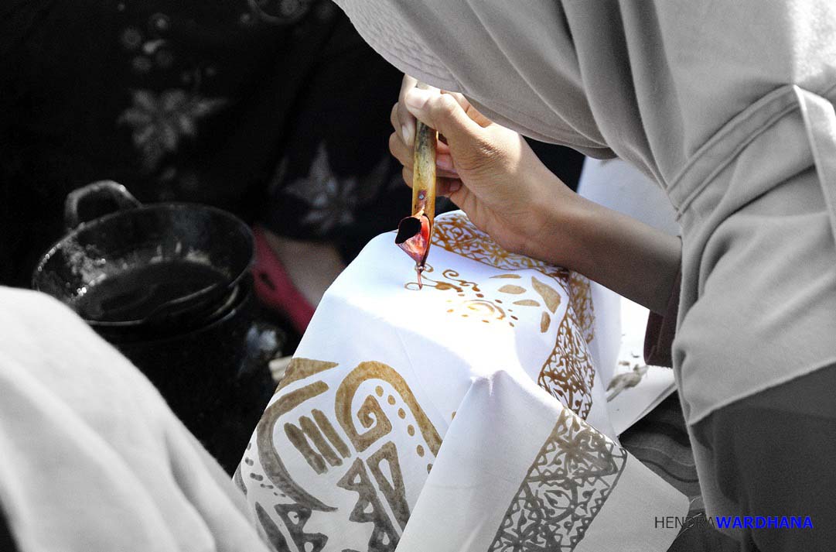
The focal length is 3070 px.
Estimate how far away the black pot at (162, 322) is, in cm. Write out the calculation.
Edge pixels: (70, 191), (275, 387)
Physical span: about 22.0 cm
Span in pixels = sqrt((275 - 70)^2 + (387 - 191)^2) = 284 px
Depth = focal length * physical span / span in pixels = 3070 * 22.0 / 284 = 237.8 cm
